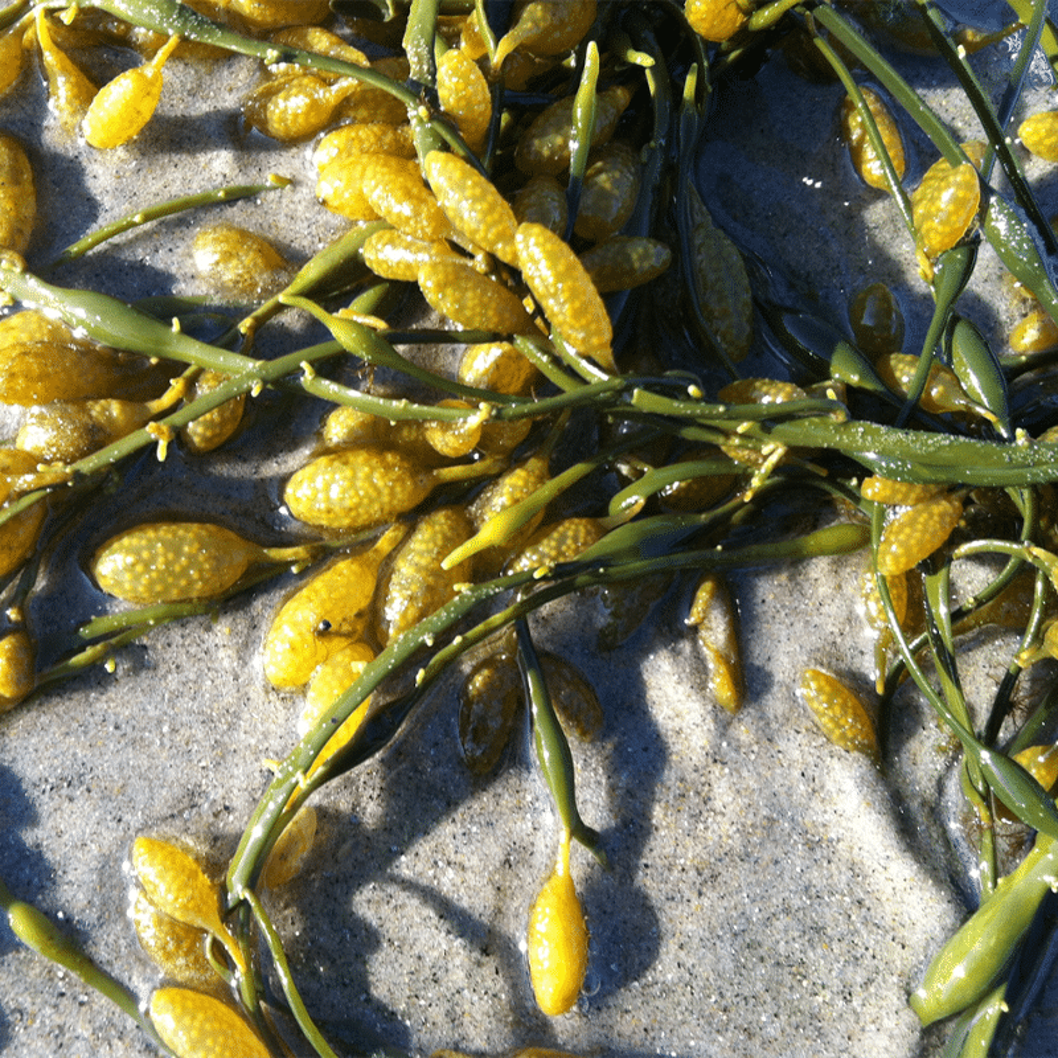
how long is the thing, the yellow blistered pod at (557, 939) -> Best guess, 1.0 inches.
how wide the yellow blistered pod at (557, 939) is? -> I'd say 0.3 inches.
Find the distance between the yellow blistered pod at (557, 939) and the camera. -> 7.3 inches or so.
